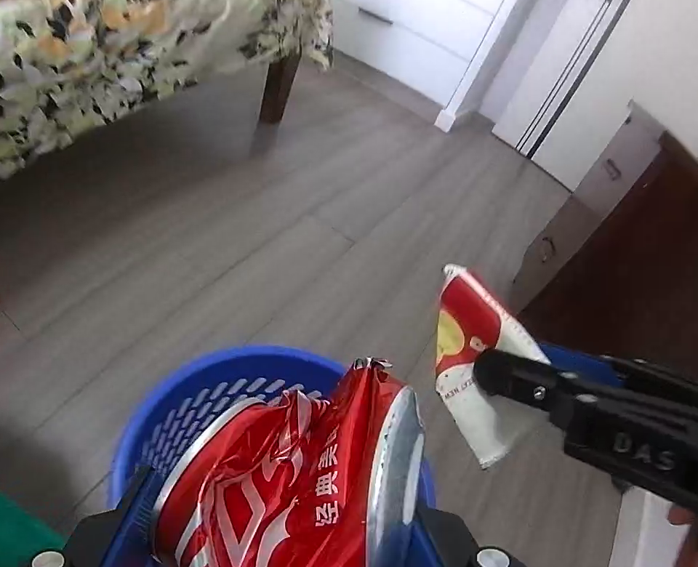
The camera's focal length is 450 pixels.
Question: Give me the range from the camera to the surface at (313, 529).
Answer: 7.8 cm

Question: closer to camera: the surface at (478, 400) or the surface at (369, 115)?
Answer: The surface at (478, 400)

Question: Is the surface at (151, 499) further back in the scene than the surface at (353, 273)? Return a boolean.
Answer: False

Question: What's the distance to the surface at (452, 38) from the camera position?
Answer: 142.7 cm

Question: camera to the surface at (560, 120) distance pls
Answer: 167.4 cm

Question: Kindly provide the distance between the surface at (313, 529) and the surface at (151, 499).
Answer: 3.8 cm

Question: Find the real distance, not the image one, between the surface at (560, 120) and the surface at (353, 273).
Answer: 140.7 cm

